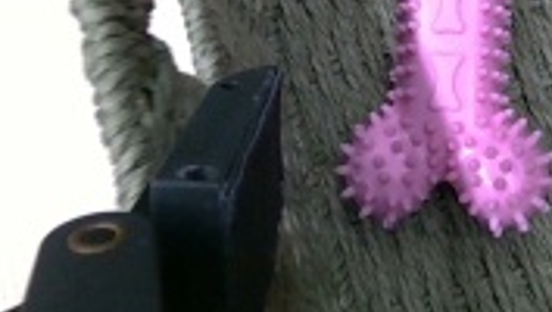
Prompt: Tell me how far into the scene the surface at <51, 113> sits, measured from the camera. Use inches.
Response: 9.7 in

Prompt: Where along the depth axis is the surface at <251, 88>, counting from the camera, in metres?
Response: 0.094 m

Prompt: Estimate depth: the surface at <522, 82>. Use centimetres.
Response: 19.5 cm

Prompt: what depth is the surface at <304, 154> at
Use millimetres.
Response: 210 mm

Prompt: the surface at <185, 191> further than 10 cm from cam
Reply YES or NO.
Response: NO

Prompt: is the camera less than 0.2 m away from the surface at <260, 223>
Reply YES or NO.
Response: YES

